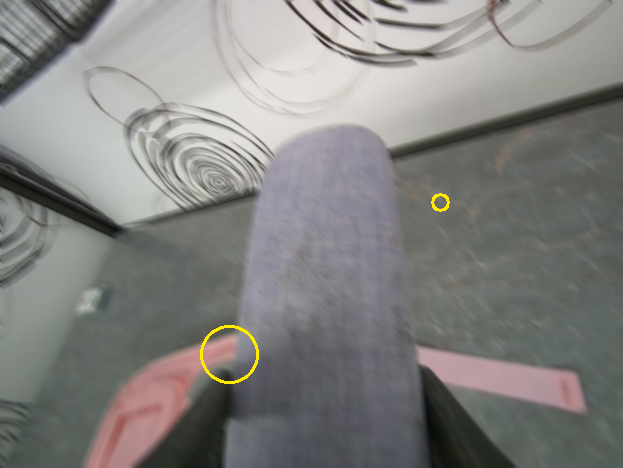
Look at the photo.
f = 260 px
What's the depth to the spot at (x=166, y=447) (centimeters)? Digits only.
6.2
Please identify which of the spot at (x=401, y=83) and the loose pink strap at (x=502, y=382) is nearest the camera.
loose pink strap at (x=502, y=382)
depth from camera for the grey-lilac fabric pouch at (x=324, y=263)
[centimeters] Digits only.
8.3
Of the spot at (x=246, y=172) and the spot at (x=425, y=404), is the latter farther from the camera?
no
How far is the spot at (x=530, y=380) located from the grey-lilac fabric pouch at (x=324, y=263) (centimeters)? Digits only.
25.0
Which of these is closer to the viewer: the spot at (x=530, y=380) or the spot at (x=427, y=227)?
spot at (x=530, y=380)
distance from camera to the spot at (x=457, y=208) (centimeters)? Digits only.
31.1
